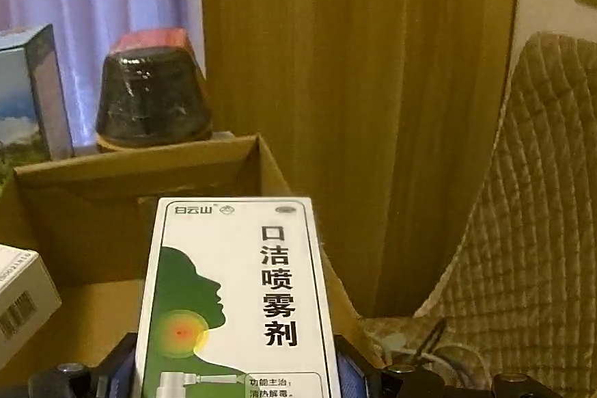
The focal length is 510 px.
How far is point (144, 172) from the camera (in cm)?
41.2
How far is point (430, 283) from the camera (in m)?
0.950
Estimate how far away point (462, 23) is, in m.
0.676
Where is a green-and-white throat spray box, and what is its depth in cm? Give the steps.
Location: (237, 393)
Endpoints: (138, 343), (334, 348)
Span in the image = √((334 - 138)² + (348 - 343)²) = 196 px
Real span ≈ 4.2 cm
Depth = focal length × real span / span in the image = 510 × 4.2 / 196 = 10.9 cm
